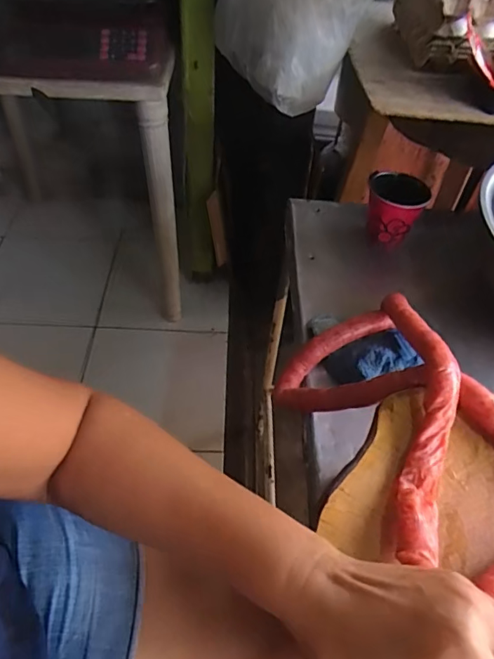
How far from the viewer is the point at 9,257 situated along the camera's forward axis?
1668 mm

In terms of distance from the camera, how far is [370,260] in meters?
0.699

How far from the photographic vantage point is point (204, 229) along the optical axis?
4.805ft

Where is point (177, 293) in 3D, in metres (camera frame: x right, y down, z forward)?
(-0.201, -0.104, 1.406)

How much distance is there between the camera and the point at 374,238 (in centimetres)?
72.8

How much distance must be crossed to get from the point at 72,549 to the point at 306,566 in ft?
0.858

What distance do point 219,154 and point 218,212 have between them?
0.632ft

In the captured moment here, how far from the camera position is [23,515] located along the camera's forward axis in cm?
45.9

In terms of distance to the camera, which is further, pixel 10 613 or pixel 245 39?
pixel 245 39

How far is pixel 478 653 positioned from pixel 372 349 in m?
0.373

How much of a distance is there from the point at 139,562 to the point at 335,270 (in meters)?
0.455

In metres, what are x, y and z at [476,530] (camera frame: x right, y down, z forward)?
(0.179, 0.157, 0.382)

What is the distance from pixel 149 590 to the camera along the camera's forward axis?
430mm

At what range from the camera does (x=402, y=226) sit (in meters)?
0.694

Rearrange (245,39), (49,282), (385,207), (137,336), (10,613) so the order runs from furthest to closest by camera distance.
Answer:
(49,282) → (137,336) → (245,39) → (385,207) → (10,613)

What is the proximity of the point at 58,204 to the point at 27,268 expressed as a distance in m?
0.246

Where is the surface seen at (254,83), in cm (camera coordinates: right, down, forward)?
(1.4, -45.1, 89.9)

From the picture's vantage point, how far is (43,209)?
1715 millimetres

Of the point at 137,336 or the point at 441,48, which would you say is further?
the point at 137,336

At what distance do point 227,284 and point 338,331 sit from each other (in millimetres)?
1033

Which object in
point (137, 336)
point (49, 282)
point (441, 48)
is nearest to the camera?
point (441, 48)

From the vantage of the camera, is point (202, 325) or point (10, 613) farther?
point (202, 325)

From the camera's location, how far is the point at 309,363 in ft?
1.873
